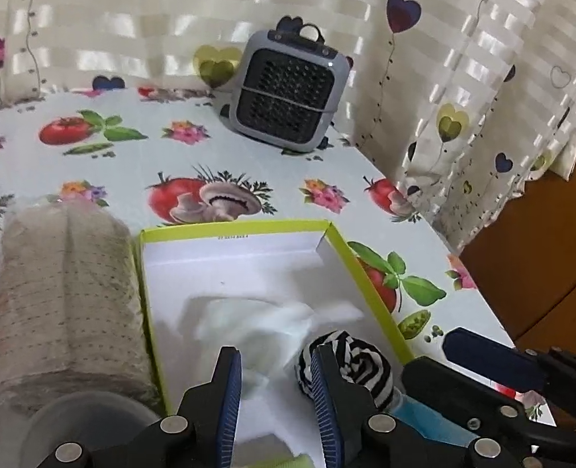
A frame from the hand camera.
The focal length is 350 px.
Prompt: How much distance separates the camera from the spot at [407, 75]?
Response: 480 millimetres

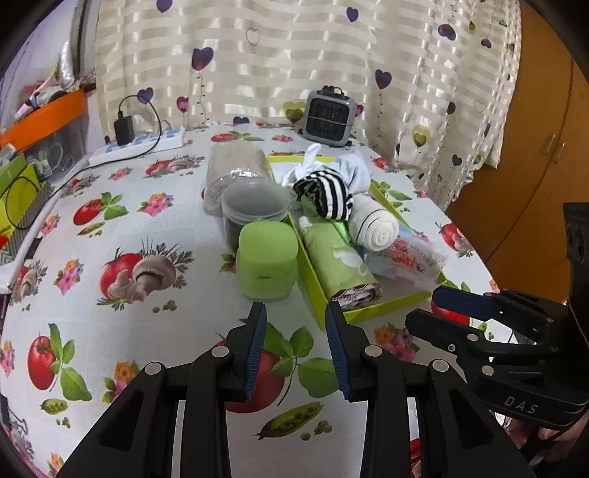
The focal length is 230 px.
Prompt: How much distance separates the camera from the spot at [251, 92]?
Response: 485 millimetres

